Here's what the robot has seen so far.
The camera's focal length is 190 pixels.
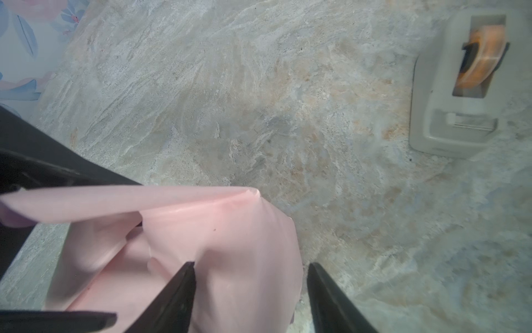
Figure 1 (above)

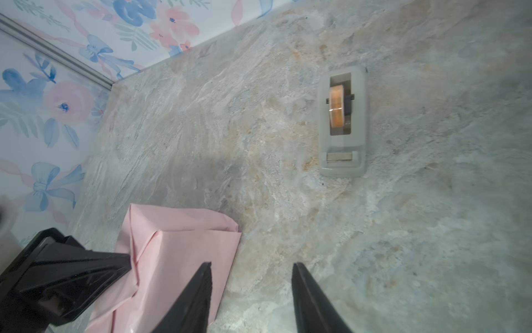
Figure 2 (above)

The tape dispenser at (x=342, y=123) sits 21.3 cm from the camera.
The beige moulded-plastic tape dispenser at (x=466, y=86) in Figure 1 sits 16.4 cm from the camera.
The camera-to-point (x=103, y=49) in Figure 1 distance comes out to 42.4 cm.
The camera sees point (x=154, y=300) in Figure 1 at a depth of 6.9 cm.
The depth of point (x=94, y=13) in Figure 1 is 48.1 cm.
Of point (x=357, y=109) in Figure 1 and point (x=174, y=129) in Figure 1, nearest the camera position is point (x=357, y=109) in Figure 1.
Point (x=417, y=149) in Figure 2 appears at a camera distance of 21.0 cm.
